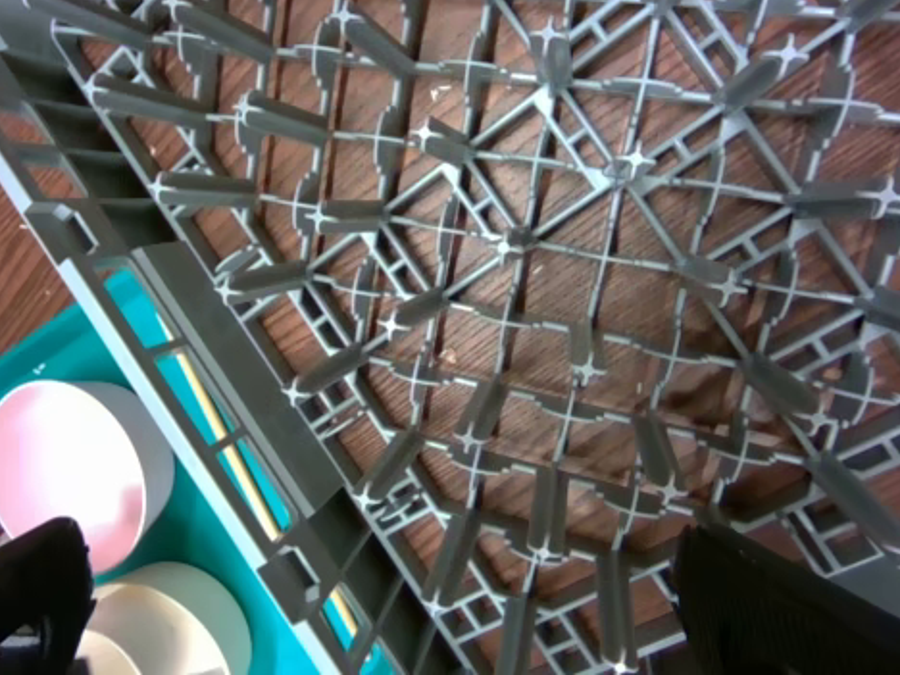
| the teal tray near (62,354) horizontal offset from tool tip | 21 cm to the left |
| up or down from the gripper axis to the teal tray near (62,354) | down |
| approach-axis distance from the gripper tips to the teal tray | 29 cm |
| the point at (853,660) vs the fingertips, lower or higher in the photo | lower |
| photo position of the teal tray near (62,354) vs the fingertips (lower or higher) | higher |
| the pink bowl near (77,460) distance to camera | 40 cm |
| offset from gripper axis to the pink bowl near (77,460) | 20 cm to the left, 17 cm down |
